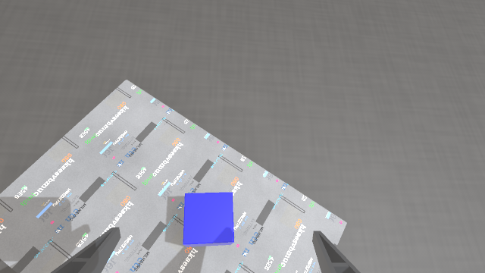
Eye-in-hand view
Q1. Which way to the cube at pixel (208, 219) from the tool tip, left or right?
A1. Left

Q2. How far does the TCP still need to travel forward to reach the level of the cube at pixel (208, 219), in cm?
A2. Around 5cm

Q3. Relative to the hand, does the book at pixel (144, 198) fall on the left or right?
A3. Left

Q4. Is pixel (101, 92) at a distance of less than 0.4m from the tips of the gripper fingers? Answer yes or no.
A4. Yes

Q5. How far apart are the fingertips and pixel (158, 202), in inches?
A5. Around 4in

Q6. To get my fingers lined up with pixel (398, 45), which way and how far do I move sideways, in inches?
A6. 7in right

